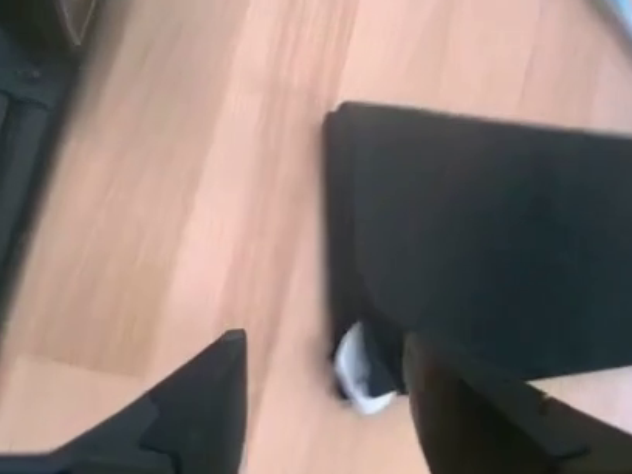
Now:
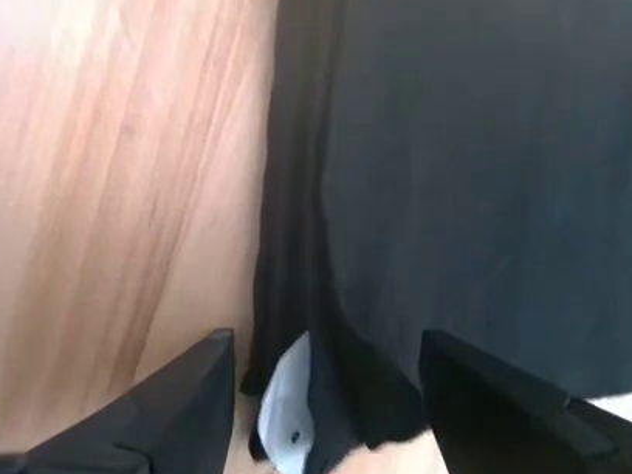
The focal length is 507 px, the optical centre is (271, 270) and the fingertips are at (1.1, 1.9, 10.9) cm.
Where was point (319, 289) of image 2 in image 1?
[361, 298]
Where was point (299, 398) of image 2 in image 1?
[356, 361]
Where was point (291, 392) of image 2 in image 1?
[355, 355]
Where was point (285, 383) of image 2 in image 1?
[351, 350]
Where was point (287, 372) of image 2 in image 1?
[351, 344]
